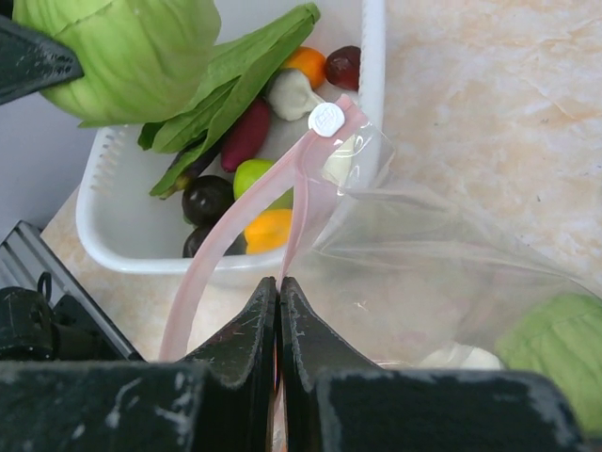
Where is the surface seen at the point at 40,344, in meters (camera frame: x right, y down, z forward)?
(-0.253, 0.115, 0.384)

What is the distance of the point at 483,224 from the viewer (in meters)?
0.379

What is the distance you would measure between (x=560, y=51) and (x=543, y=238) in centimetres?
20.8

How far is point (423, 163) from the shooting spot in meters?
0.428

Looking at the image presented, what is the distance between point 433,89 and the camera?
459mm

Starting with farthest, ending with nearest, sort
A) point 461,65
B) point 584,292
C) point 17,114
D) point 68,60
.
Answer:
point 17,114
point 461,65
point 584,292
point 68,60

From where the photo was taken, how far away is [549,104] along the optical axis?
15.82 inches

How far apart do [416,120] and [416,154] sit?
0.045 meters

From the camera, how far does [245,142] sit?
1.549ft

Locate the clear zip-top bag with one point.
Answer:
[456, 264]

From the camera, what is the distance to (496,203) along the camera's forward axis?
384 millimetres

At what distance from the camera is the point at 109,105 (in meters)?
0.189

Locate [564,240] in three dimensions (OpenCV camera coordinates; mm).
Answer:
(225, 12, 349)

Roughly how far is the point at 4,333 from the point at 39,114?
1.270 feet

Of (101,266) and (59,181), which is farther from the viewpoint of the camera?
(59,181)

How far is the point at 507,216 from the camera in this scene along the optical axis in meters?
0.375

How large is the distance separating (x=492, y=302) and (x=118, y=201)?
368 mm

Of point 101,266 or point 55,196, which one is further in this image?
point 55,196
